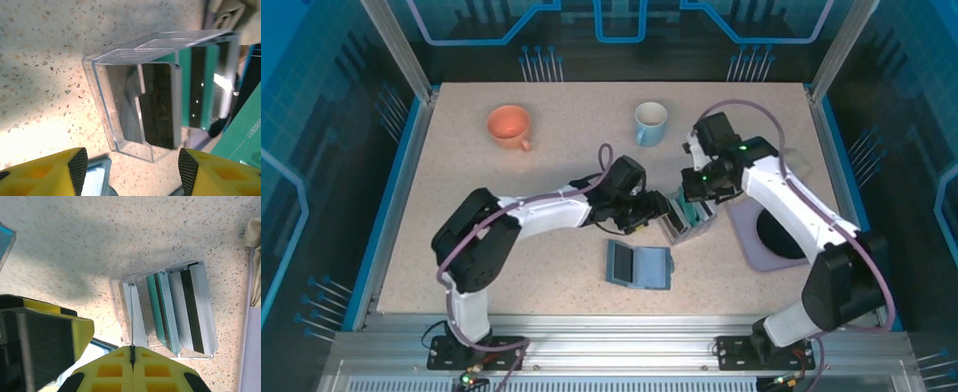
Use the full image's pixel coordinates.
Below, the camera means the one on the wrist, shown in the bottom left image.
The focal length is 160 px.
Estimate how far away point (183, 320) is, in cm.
16.8
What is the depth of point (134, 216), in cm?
22.8
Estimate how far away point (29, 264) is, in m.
0.27
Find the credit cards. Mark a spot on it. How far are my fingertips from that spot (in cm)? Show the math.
Where the fingertips would meet: at (133, 355), depth ~ 9.3 cm
Credit cards: at (180, 312), depth ~ 16.8 cm
Ahead = object depth - fingertip depth = 16.8 - 9.3 = 7.5 cm
Right of the fingertips ~ 5.0 cm
Down from the fingertips ~ -1.7 cm
Straight-line distance = sqrt(ahead**2 + right**2 + down**2) = sqrt(7.5**2 + 5.0**2 + (-1.7)**2) = 9.2 cm
